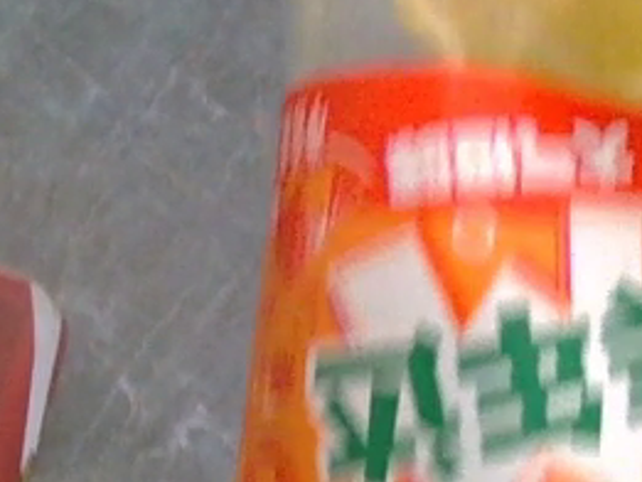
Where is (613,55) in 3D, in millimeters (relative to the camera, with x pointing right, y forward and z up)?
(24, 79, 15)

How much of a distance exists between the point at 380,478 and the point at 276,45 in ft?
1.625

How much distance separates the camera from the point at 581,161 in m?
0.076

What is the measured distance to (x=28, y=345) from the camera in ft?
1.024

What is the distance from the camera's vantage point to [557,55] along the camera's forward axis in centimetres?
7.8

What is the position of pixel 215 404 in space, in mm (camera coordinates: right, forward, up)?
(-43, 398, -68)

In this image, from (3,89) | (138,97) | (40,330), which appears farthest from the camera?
(138,97)

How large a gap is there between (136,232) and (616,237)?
1.228 ft

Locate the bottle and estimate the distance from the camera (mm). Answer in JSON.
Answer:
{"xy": [512, 370], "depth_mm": 72}

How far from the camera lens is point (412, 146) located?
77mm

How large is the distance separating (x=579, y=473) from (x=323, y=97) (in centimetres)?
3.8

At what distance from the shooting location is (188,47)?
20.45 inches

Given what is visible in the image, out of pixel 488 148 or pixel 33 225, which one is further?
pixel 33 225

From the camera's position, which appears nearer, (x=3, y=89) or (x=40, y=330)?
(x=40, y=330)

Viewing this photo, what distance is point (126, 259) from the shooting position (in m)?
0.423

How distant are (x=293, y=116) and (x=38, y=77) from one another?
1.317ft

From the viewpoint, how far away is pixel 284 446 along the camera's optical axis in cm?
8.1

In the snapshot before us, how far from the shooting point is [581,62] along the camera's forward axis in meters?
0.078
